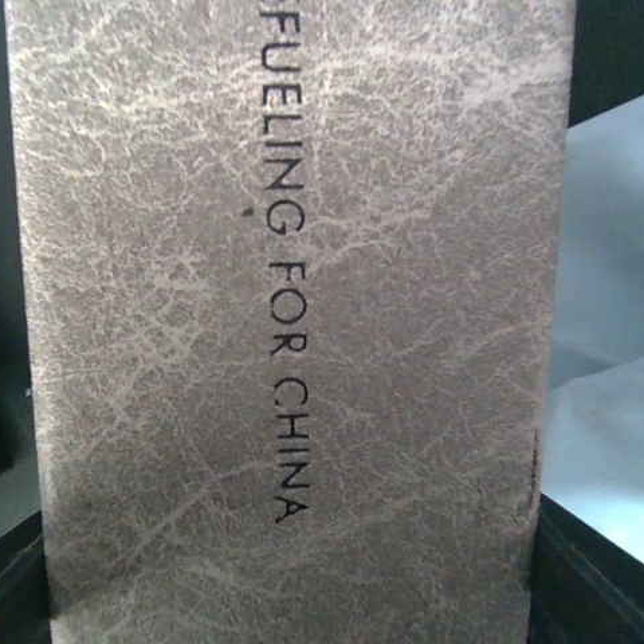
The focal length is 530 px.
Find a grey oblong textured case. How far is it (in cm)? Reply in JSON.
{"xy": [289, 201], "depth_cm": 6.1}
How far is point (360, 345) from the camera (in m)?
0.064
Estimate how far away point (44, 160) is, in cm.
6.0
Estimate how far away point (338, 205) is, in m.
0.062
